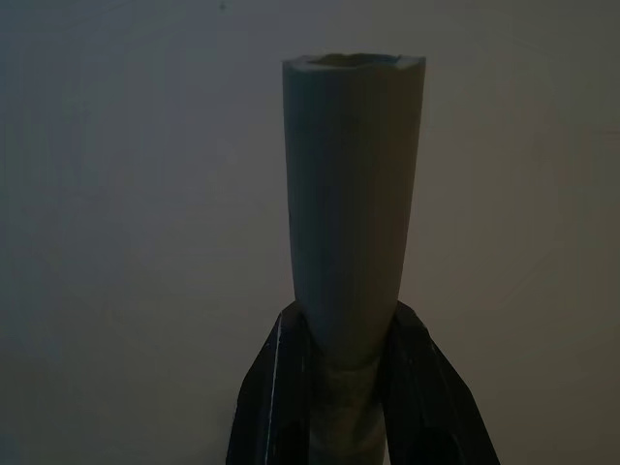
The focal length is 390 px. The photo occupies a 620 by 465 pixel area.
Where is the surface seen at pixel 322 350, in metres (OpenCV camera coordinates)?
(0.003, 0.026, 0.083)

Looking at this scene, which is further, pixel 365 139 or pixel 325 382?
pixel 325 382

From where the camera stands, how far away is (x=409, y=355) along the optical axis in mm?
75

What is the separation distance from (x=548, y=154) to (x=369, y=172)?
36.1 cm

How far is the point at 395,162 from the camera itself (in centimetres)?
6.6

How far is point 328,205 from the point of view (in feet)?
0.22

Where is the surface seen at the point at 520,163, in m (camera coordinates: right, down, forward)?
(0.196, -0.059, 0.361)

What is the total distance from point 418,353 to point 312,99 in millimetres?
51

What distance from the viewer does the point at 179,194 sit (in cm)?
43.3

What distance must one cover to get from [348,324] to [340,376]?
1.5 centimetres

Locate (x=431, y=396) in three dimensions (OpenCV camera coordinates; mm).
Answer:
(22, 30, 69)

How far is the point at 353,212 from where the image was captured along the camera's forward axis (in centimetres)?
6.7

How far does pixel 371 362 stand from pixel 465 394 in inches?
0.82

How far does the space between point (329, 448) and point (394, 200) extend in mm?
63

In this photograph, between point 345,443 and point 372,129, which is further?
point 345,443

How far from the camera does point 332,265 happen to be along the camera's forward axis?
7.2cm

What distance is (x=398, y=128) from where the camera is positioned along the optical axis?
0.06 meters

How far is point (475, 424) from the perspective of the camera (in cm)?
6.6

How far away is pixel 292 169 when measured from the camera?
0.224 ft

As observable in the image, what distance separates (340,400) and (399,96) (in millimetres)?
65

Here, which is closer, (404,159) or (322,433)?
(404,159)
